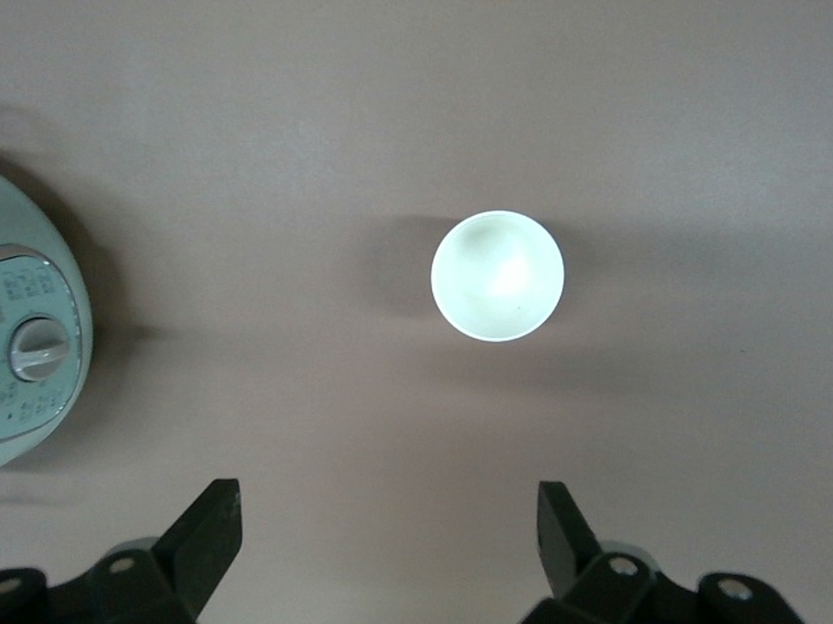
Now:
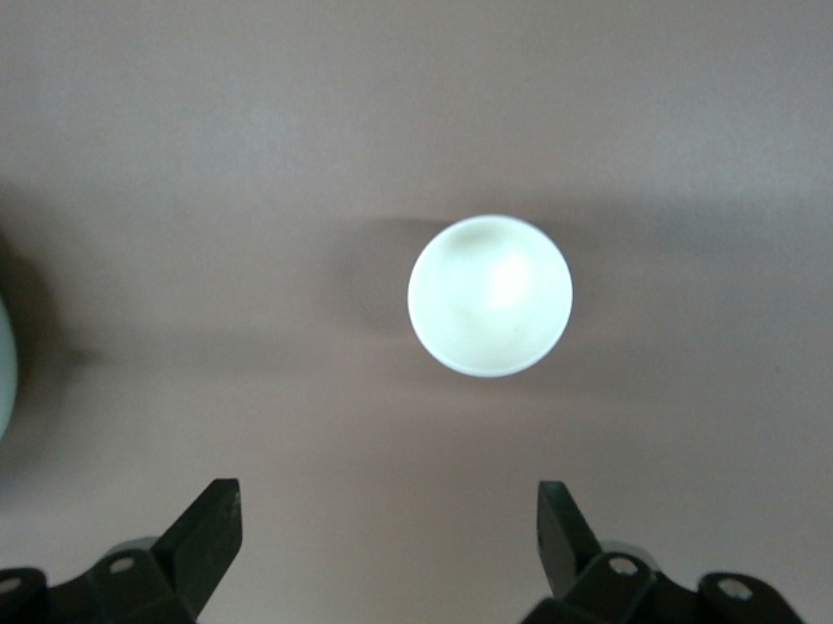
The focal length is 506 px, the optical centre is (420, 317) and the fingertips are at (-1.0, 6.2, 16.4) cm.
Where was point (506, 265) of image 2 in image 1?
[511, 256]
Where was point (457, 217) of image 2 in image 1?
[470, 214]
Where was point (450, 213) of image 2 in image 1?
[464, 213]
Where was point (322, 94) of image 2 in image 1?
[358, 112]
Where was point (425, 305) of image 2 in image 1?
[443, 289]
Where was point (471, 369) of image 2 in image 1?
[481, 337]
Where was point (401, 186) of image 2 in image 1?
[423, 189]
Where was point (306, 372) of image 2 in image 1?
[336, 350]
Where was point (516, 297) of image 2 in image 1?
[518, 283]
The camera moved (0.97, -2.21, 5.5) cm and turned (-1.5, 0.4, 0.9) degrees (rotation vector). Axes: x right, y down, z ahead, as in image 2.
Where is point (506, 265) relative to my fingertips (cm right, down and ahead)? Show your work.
Same point in image 1: (511, 256)
Lens distortion: small
With the camera's turn undone = (511, 256) rotated by (1.5, -0.4, -0.9) degrees = (507, 241)
Shift in y = 241 − 265 = -24 px
Pixels from centre = 241 − 317 = -76 px
Depth = (focal length × move down − pixels from centre × move ahead) / shift = (506 × (-2.21) − (-76) × 5.5) / (-24) = (-1118.26 − (-418)) / (-24) = -700.26 / (-24) = 29.2 cm
Right of the camera = (x − centre x) × depth / focal length = (506 − 420) × 29.2 / 506 = 5.0 cm
Down from the camera = (y − centre y) × depth / focal length = (265 − 317) × 29.2 / 506 = -3.0 cm
Offset = (right, down, depth) − fingertips = (5.0, -3.0, 29.2) − (-1.0, 6.2, 16.4) = (6.0, -9.2, 12.8) cm
Between the fingers? no
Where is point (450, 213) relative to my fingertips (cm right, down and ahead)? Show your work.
Same point in image 1: (464, 213)
Lens distortion: small, but the shift is too small to rely on once the turn is undone
Depth by eye ≈ 31.0 cm
Right of the camera = (x − centre x) × depth / focal length = (450 − 420) × 31.0 / 506 = 1.8 cm
Down from the camera = (y − centre y) × depth / focal length = (213 − 317) × 31.0 / 506 = -6.4 cm
Offset = (right, down, depth) − fingertips = (1.8, -6.4, 31.0) − (-1.0, 6.2, 16.4) = (2.8, -12.6, 14.6) cm
Between the fingers? no
